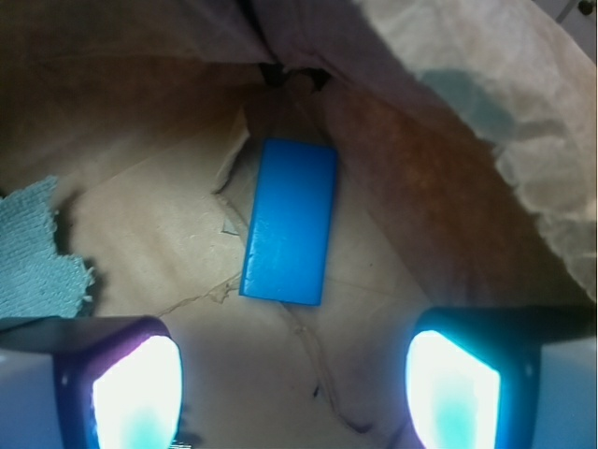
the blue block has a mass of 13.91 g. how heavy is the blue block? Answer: the blue block has a mass of 13.91 g.
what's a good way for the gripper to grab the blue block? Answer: pinch it across its long sides
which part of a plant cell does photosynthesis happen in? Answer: the chloroplasts
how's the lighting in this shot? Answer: dim, with bright glowing gripper tips
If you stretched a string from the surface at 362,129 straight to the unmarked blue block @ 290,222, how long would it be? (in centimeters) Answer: About 5.0 centimeters apart.
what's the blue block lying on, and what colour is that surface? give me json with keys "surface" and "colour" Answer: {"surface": "creased paper", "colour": "brown"}
